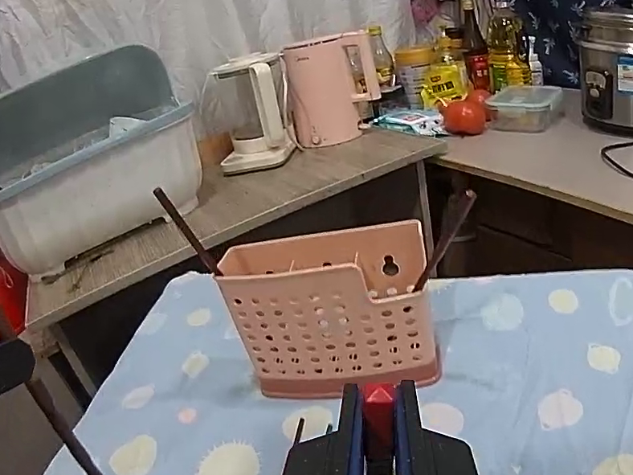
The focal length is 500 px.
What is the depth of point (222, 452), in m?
0.43
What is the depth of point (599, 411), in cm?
39.4
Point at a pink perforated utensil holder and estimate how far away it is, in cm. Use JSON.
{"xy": [326, 312], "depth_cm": 43.0}
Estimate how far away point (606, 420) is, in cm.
38.3
